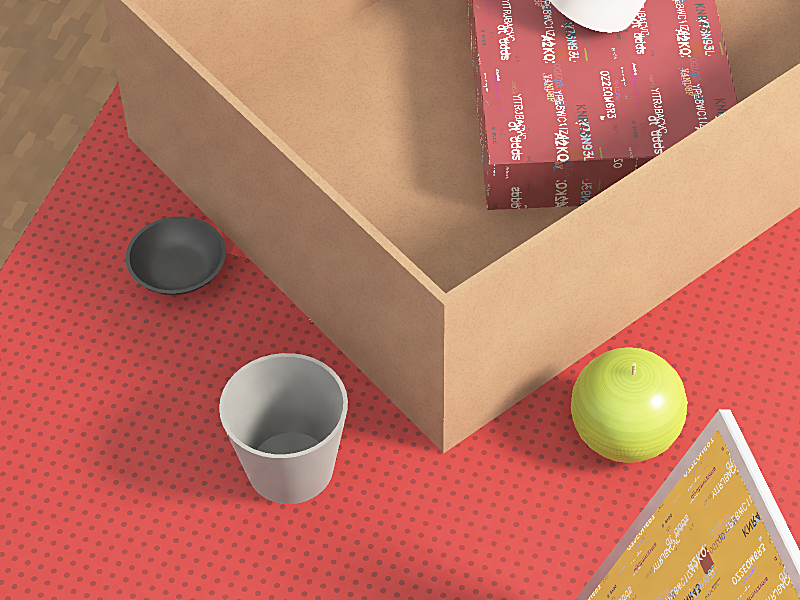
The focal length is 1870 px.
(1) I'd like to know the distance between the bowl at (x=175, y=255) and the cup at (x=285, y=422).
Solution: Close to 0.19m.
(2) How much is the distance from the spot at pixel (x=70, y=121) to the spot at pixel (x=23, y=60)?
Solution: I get 0.15m.
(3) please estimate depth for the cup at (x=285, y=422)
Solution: Roughly 1.33m from the viewpoint.
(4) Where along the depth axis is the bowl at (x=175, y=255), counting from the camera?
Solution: Roughly 1.44m.
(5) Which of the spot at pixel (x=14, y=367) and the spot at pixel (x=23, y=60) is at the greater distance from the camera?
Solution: The spot at pixel (x=23, y=60) is deeper.
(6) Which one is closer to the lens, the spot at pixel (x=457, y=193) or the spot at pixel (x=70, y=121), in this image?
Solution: It looks like the spot at pixel (x=457, y=193) is nearer.
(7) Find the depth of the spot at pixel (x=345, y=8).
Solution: 1.59m.
